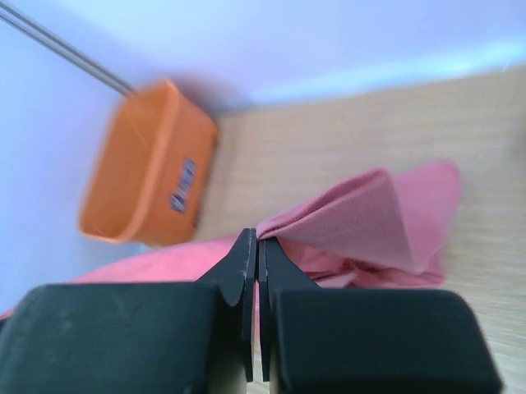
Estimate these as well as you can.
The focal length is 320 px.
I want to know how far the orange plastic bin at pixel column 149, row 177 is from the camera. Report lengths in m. I'd say 0.650 metres.
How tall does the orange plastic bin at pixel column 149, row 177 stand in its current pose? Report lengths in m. I'd say 0.178 metres.
